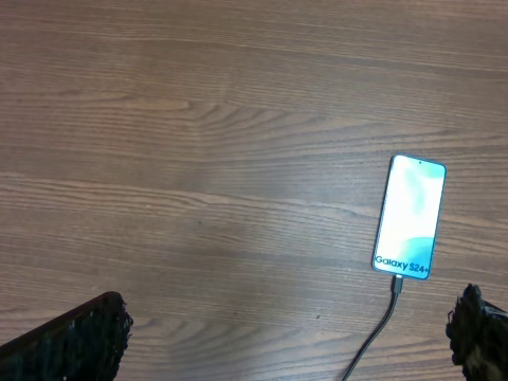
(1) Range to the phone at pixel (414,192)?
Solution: It's roughly 45.8 centimetres from the lens.
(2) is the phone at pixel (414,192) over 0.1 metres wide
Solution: nope
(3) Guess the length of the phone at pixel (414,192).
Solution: I'd guess 15.6 centimetres.
